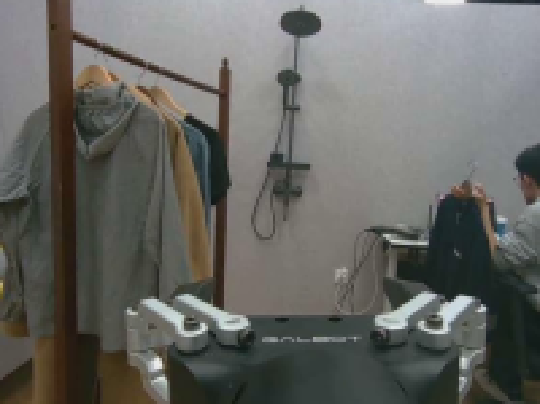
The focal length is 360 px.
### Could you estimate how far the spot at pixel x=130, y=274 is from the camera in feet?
That's 3.1 feet.

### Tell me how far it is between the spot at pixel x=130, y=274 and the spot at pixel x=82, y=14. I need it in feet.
Straight line: 7.2 feet.

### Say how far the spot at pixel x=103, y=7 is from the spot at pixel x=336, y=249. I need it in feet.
Around 7.2 feet, point to point.

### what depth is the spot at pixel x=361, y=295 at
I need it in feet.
The camera is 8.0 feet from the spot at pixel x=361, y=295.

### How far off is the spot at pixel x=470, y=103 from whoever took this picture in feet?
Estimated at 7.4 feet.

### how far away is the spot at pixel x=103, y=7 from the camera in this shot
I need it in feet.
It's roughly 7.8 feet from the lens.

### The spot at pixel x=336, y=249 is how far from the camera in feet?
Its depth is about 8.0 feet.

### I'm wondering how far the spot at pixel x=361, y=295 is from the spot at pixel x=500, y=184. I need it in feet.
I'd say 3.8 feet.

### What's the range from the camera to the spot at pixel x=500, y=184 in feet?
The spot at pixel x=500, y=184 sits about 7.6 feet away.

